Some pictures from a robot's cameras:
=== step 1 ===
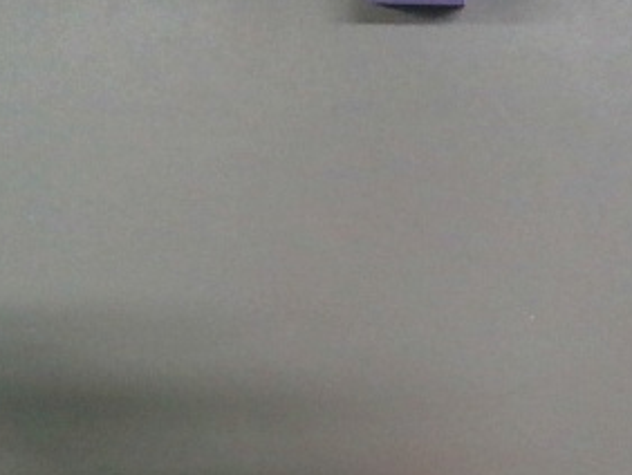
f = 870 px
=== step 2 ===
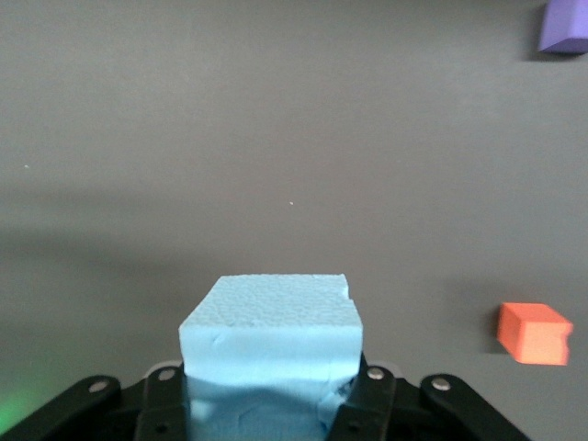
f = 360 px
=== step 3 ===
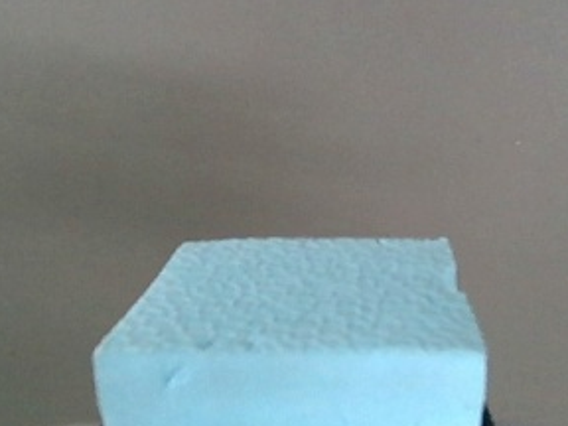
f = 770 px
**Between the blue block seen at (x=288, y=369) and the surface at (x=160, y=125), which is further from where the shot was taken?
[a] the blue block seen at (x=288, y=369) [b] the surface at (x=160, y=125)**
[b] the surface at (x=160, y=125)

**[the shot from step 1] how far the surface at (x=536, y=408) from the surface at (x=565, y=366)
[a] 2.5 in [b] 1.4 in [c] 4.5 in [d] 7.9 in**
[b] 1.4 in

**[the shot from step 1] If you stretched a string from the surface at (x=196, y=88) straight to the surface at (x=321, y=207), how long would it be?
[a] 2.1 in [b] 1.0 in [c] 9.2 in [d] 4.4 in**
[d] 4.4 in

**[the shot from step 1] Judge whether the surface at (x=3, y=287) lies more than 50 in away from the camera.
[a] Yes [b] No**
[b] No

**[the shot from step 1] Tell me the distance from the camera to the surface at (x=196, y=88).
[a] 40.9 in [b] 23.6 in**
[b] 23.6 in

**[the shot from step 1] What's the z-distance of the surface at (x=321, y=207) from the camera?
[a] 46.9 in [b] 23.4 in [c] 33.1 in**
[b] 23.4 in

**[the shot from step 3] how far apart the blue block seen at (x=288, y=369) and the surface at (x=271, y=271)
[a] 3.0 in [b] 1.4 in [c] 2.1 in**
[b] 1.4 in

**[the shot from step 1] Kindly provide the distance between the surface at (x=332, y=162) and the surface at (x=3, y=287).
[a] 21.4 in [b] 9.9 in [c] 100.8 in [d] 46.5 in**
[b] 9.9 in

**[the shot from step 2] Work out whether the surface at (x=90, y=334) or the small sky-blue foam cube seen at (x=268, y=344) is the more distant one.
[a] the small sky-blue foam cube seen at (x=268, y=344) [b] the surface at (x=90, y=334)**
[b] the surface at (x=90, y=334)

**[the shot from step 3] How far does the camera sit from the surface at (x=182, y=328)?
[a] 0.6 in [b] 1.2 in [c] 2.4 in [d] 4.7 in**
[d] 4.7 in

